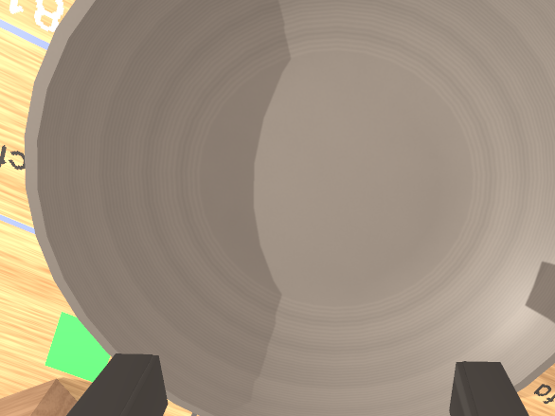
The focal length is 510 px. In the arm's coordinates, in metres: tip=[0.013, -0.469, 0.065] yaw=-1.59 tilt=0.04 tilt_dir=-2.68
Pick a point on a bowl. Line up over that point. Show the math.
Bowl: pixel (334, 197)
Where the gripper would land: (321, 227)
Gap right in the picture: about 0.005 m
Gap up in the picture: about 0.010 m
Picture right, in the arm's axes = (cos(yaw), sin(yaw)) = (cos(-1.59), sin(-1.59)) = (-0.019, -1.000)
Picture up, in the arm's axes = (-sin(yaw), cos(yaw)) = (1.000, -0.019)
Move = gap right * picture right + gap up * picture up = 0.005 * (-0.019, -1.000) + 0.010 * (1.000, -0.019) = (0.010, -0.005) m
Target = tip + move = (0.013, -0.469) + (0.010, -0.005) = (0.023, -0.474) m
Length of the move = sqrt(0.010^2 + (-0.005)^2) = 0.011 m
Lined up before moving (within 0.02 m)? 0.011 < 0.02, so yes
